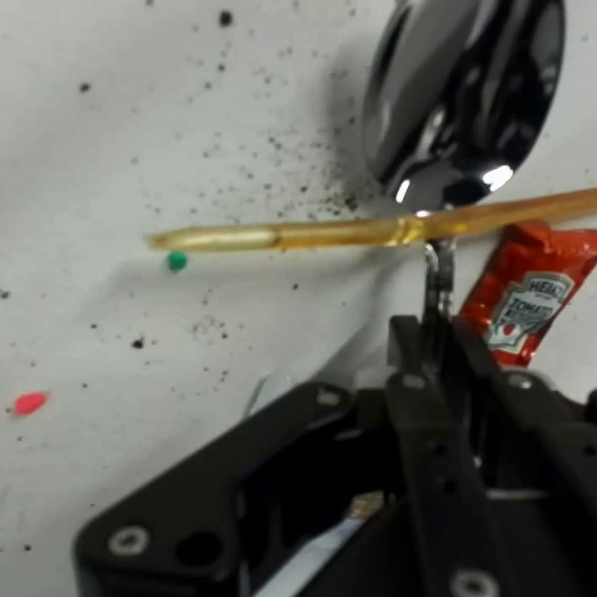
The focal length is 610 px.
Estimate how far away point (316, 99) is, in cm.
13.4
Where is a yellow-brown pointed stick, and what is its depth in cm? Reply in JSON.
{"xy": [470, 220], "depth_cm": 15.5}
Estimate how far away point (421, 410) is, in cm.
11.4
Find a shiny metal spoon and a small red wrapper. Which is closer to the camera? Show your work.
Shiny metal spoon: at (467, 60), depth: about 12.3 cm
Small red wrapper: at (544, 259), depth: about 18.5 cm
Comparison: 12.3 < 18.5
Answer: shiny metal spoon
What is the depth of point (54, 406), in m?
0.147
